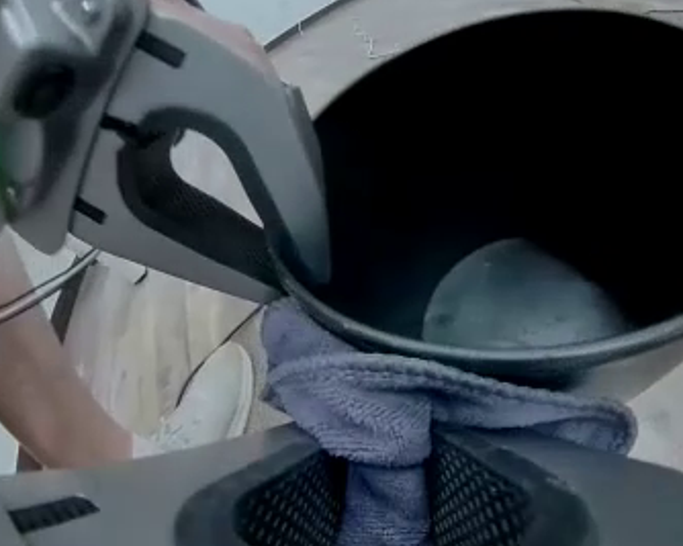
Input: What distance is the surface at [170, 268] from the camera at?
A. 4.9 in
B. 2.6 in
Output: A
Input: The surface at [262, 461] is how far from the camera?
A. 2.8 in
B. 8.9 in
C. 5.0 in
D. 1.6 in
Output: A
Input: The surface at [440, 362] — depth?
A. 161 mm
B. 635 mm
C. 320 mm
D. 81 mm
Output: D
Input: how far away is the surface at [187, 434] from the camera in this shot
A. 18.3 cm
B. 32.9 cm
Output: B
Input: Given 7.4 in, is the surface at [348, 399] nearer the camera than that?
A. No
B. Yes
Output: B
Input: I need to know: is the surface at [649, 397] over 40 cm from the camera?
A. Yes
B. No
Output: B
